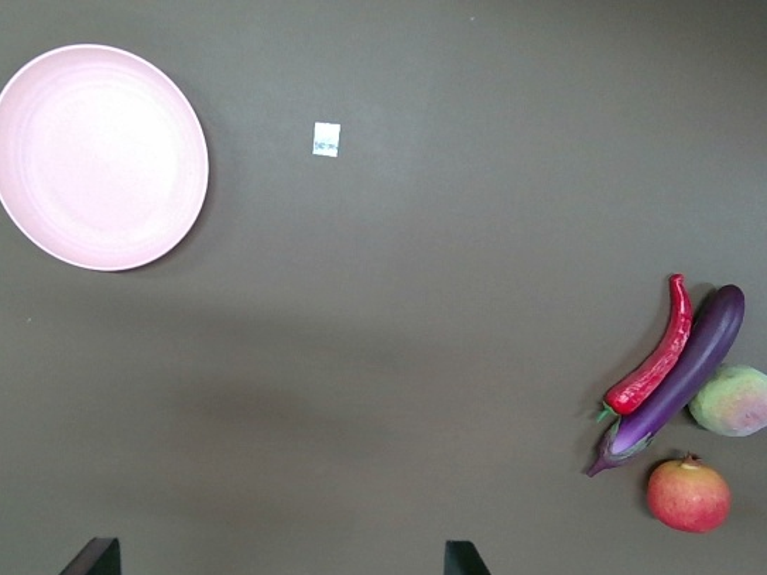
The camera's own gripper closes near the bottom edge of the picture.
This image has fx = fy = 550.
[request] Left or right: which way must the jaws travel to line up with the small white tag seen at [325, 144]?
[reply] right
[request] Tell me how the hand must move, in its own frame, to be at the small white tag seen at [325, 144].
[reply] right: 16 mm, up: 224 mm, forward: 388 mm
